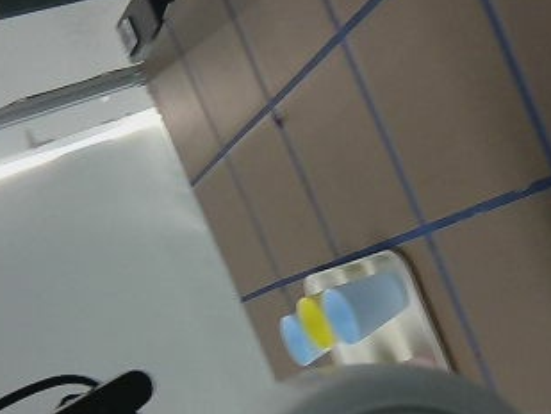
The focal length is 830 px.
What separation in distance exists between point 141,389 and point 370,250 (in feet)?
1.535

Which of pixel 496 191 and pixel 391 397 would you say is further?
pixel 496 191

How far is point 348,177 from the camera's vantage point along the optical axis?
0.906 m

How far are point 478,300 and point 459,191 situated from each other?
0.109 metres

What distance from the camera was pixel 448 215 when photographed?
783mm

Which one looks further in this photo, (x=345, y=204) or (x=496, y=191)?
(x=345, y=204)

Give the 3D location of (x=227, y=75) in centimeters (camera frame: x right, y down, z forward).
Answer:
(-6.0, -16.4, 106.8)

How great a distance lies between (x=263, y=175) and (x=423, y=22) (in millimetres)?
383

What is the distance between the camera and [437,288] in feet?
2.728

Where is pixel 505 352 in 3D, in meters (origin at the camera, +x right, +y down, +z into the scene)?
(0.218, 0.138, 0.770)

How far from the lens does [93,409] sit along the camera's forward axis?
0.478m

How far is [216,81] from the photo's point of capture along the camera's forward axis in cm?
109.4

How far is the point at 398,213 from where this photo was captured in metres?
0.849

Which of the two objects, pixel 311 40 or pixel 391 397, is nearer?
pixel 391 397

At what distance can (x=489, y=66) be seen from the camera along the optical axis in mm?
684

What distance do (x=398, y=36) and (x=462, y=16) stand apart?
0.284ft

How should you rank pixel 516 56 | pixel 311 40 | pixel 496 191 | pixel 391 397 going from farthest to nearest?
pixel 311 40
pixel 496 191
pixel 516 56
pixel 391 397

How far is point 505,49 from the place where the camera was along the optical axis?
0.664 metres

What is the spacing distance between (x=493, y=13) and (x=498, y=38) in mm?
20

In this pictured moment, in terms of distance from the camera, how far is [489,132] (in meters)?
0.706

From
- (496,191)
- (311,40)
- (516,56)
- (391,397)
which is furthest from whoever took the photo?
(311,40)

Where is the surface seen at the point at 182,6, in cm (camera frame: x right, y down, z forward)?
(-12.0, -26.0, 111.4)

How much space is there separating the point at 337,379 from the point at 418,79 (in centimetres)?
64.5
